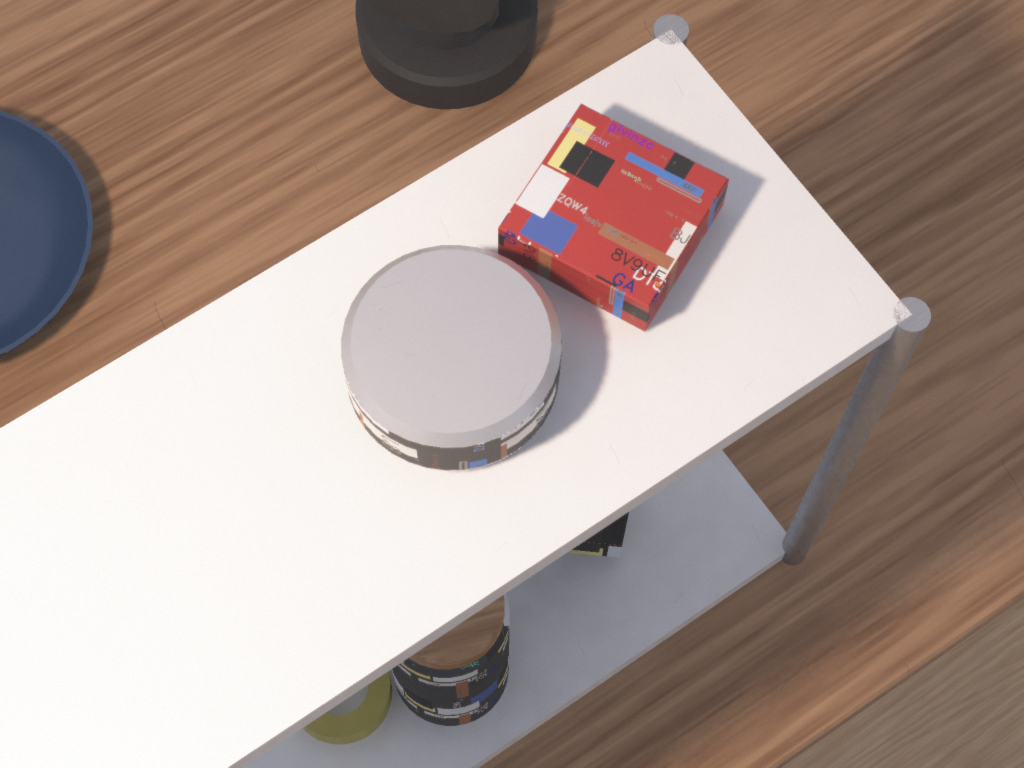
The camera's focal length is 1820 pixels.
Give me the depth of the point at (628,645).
100.8 cm
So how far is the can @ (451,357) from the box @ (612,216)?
9.2 cm
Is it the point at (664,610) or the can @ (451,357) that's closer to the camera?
the can @ (451,357)
